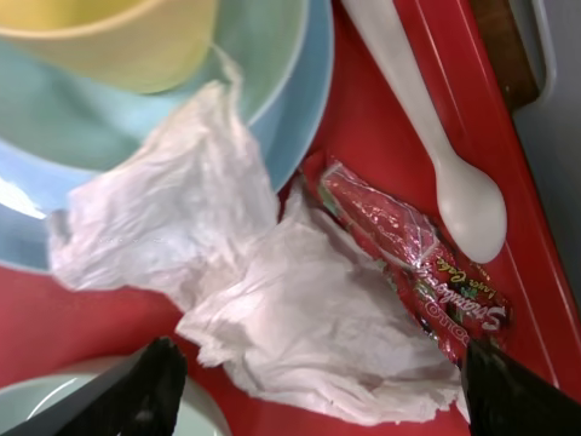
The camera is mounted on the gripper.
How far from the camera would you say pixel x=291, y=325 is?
about 155 mm
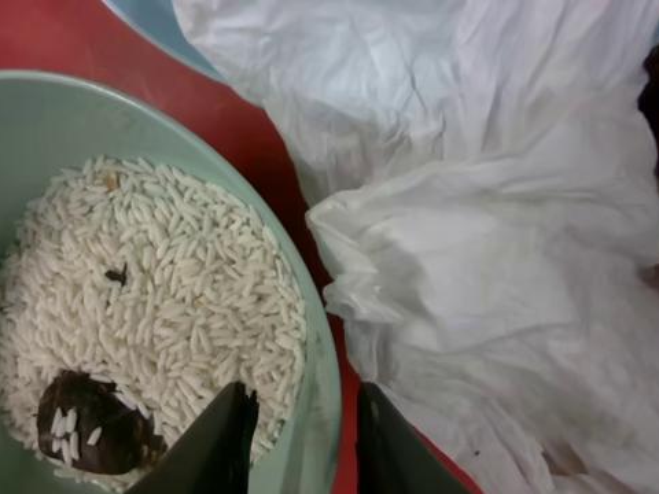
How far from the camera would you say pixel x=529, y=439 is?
about 112 mm
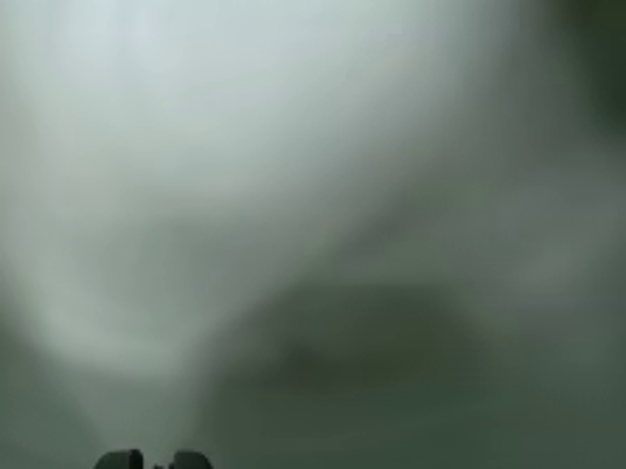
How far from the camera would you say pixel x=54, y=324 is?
about 124 mm
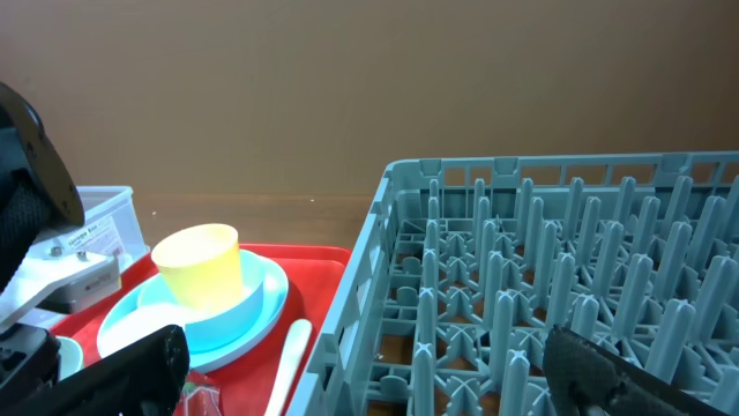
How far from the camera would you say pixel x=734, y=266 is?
about 271 mm
